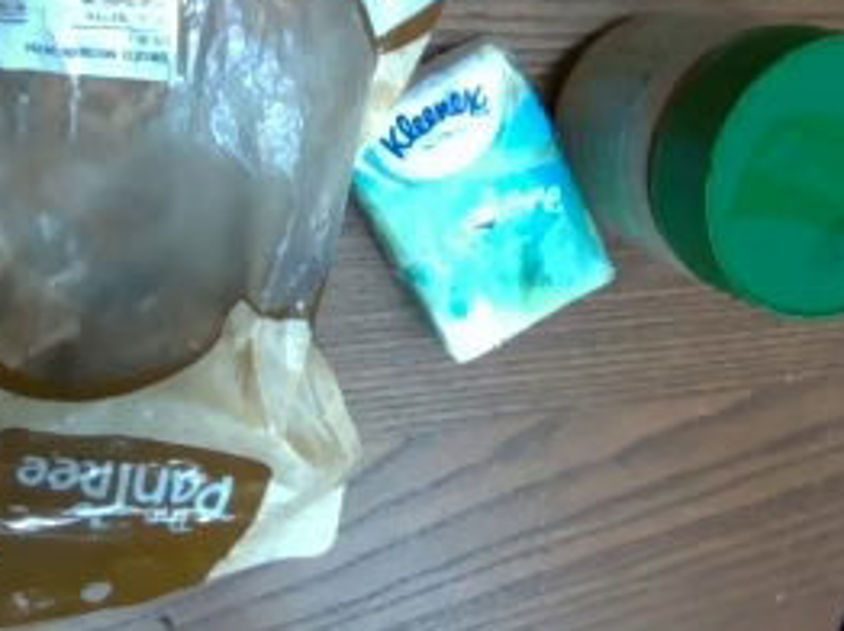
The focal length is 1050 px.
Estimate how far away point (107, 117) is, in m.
0.24
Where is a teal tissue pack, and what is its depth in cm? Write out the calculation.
Location: (462, 185)
Edges: (412, 84), (540, 319)
Size in the image = √((540 − 412)² + (319 − 84)²) = 268 px
Real size ≈ 7.3 cm
Depth = focal length × real size / size in the image = 1050 × 7.3 / 268 = 28.6 cm
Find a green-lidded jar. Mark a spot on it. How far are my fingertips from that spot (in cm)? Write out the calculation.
Where the fingertips would meet: at (333, 595), depth ≈ 9.5 cm
Green-lidded jar: at (765, 146), depth ≈ 23.0 cm
Ahead = object depth − fingertip depth = 23.0 − 9.5 = 13.5 cm
Right of the fingertips ≈ 9.3 cm
Down from the fingertips ≈ -5.1 cm
Total distance = √(ahead² + right² + down²) = √(13.5² + 9.3² + (-5.1)²) = 17.2 cm
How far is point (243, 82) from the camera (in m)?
0.24
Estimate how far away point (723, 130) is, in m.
0.23
